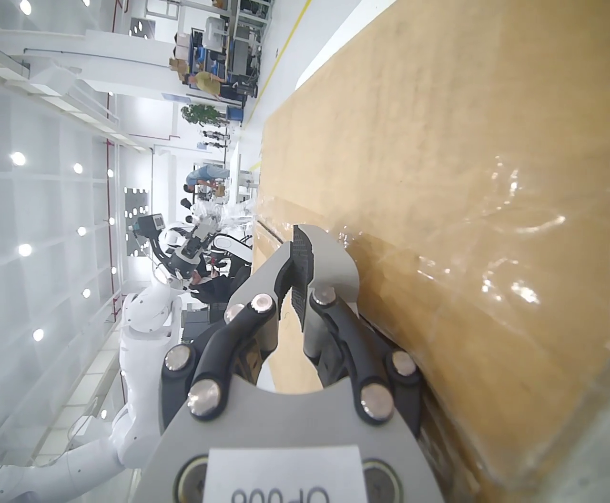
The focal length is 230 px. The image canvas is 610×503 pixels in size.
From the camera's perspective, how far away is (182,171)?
22.669 ft

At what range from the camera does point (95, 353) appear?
18.413ft

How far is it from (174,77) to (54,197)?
3693 millimetres

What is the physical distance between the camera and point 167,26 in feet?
15.276

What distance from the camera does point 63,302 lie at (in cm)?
476.7

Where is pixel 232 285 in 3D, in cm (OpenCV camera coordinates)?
(-68.9, 43.6, 240.8)

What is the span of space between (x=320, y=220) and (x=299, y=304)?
2.29 inches

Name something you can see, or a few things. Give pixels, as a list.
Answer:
- box [429, 167]

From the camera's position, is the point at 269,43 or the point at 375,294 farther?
the point at 269,43

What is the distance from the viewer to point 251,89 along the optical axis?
482.1 cm

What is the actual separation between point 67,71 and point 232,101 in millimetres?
3211

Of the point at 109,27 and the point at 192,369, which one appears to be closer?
the point at 192,369

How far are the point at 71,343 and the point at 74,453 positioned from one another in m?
6.766

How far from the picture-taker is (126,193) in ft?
21.684

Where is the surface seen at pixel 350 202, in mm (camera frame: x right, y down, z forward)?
(28, -22, 121)

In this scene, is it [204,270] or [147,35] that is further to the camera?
[147,35]

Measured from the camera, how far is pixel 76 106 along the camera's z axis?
13.908 ft

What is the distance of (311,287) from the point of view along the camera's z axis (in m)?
0.094
